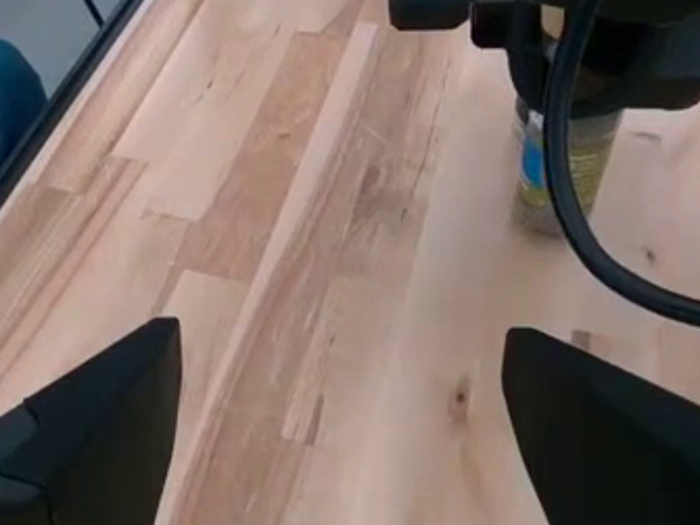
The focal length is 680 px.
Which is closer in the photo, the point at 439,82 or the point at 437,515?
the point at 437,515

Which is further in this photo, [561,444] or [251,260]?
[251,260]

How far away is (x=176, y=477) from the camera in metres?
0.335

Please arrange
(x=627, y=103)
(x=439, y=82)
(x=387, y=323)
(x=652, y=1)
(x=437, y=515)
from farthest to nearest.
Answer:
(x=439, y=82), (x=387, y=323), (x=437, y=515), (x=627, y=103), (x=652, y=1)

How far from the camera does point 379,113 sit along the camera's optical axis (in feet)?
1.544

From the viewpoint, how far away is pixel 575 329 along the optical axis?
379mm

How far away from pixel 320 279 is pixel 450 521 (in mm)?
147

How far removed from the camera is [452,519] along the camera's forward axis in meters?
0.325

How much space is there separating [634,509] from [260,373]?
30.0 centimetres

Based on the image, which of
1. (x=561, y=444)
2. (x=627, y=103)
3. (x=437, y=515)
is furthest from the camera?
(x=437, y=515)

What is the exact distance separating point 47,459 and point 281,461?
0.951 ft

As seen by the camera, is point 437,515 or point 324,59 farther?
point 324,59

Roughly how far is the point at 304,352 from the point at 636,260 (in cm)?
19.6

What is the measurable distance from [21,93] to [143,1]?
0.181 metres

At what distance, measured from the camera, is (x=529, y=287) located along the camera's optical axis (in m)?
0.393

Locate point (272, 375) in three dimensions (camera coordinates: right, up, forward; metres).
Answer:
(-0.042, -0.060, 0.365)

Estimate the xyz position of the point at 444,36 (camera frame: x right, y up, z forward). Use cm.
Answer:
(7.0, 17.0, 51.4)

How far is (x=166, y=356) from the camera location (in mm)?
91

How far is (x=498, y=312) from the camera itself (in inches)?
15.16

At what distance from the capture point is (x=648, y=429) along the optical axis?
7.6 cm

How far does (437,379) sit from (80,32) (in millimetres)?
1631

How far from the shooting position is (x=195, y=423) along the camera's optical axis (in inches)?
13.79

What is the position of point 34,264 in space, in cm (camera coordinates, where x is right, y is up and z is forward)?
(-19.7, -0.2, 40.6)
